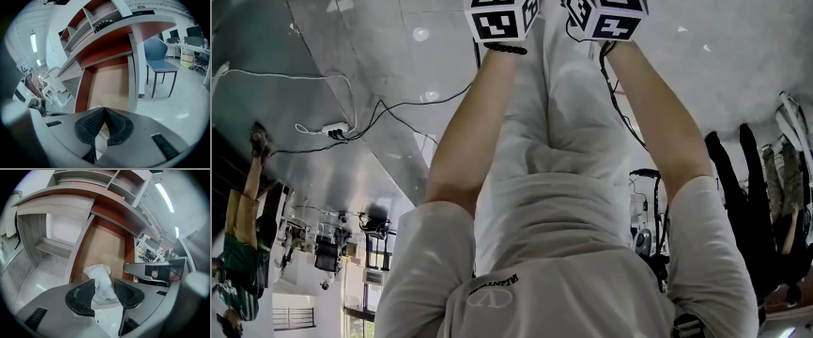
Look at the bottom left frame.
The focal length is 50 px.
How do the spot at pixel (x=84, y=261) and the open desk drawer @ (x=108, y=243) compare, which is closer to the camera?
spot at pixel (x=84, y=261)
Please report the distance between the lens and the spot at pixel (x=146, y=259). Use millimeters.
2330
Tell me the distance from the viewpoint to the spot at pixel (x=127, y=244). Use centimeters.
22.1
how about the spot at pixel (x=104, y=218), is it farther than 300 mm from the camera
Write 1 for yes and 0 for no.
0
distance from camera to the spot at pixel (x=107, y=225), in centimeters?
19.8
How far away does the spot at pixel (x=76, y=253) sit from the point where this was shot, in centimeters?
9.3
